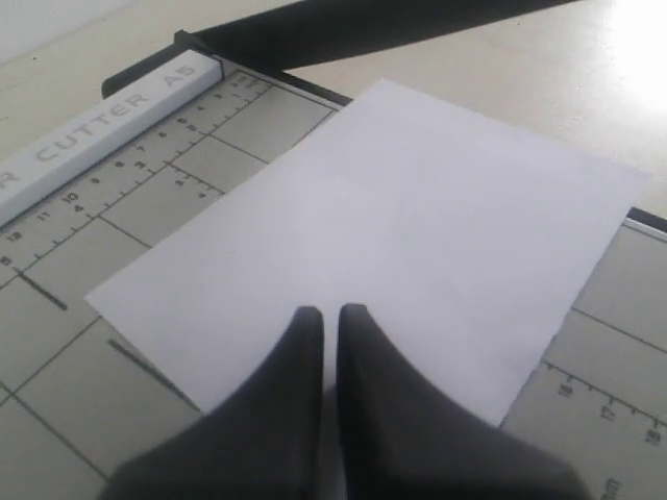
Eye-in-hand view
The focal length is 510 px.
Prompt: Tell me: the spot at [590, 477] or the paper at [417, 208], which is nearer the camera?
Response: the spot at [590, 477]

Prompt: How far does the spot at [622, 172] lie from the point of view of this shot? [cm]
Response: approx. 18.8 centimeters

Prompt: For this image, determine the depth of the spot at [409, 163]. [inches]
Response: approx. 7.5 inches

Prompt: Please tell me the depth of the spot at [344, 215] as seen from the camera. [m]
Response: approx. 0.172 meters

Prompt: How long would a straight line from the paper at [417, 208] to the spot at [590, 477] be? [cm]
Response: approx. 8.9 centimeters

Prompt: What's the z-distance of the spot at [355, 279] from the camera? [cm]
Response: approx. 15.3 centimeters

